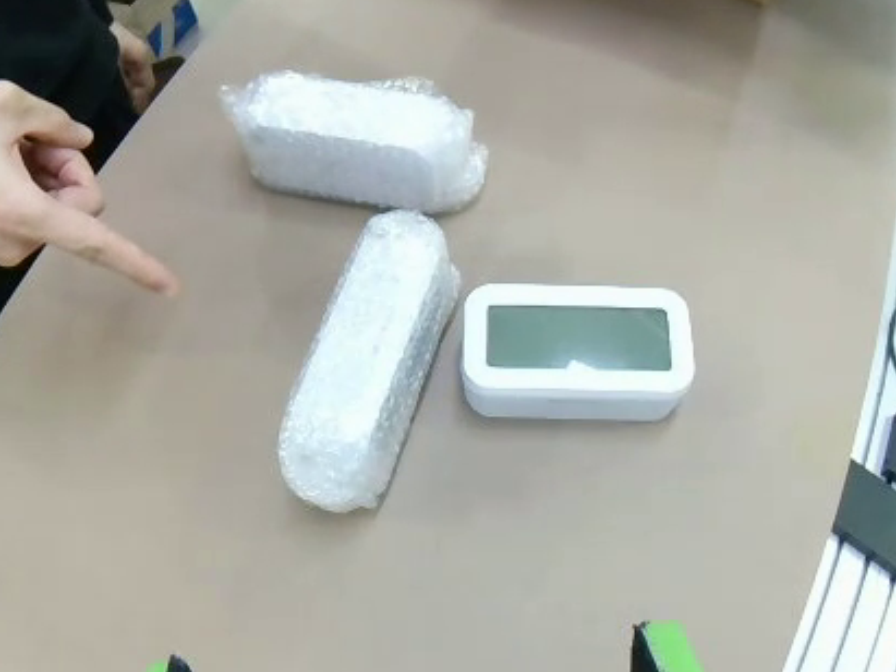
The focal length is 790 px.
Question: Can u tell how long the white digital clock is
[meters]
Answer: The object referred to as the white digital clock is roughly 0.136 metres long.

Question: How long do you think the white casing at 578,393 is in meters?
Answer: At its longest, the white casing at 578,393 measures roughly 0.136 metres.

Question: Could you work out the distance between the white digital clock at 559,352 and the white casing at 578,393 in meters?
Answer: The vector from the white digital clock at 559,352 to the white casing at 578,393 has a length of 0.027 metres.

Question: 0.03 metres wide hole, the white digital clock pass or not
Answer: no

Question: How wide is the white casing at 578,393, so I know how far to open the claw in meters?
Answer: Measured across, the white casing at 578,393 comes to 0.078 metres.

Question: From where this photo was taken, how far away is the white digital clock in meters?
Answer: The white digital clock has a depth from the camera of 0.445 metres.

